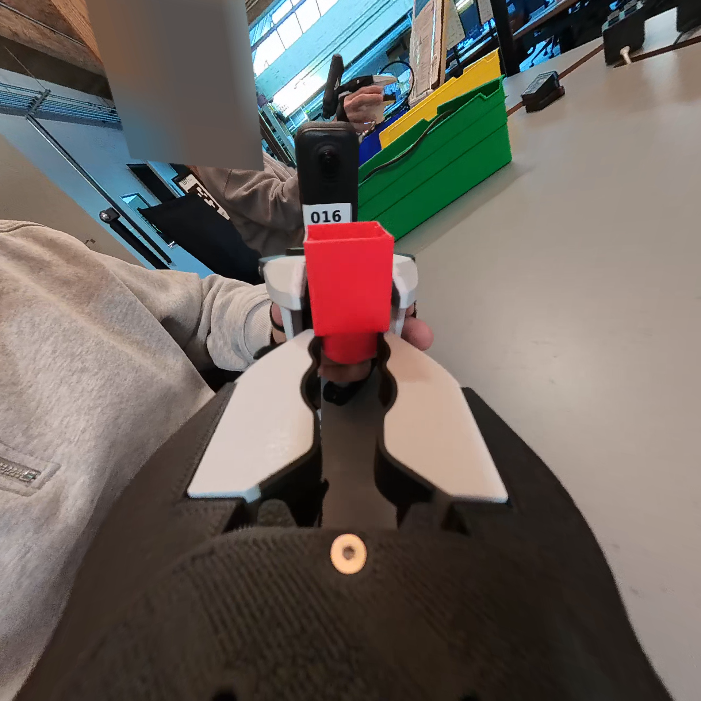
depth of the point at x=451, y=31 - 280.5 cm
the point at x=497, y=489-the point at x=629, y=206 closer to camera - the point at x=497, y=489
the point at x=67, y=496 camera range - 19.2 cm
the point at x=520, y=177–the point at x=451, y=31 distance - 379.3 cm
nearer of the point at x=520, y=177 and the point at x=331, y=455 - the point at x=331, y=455
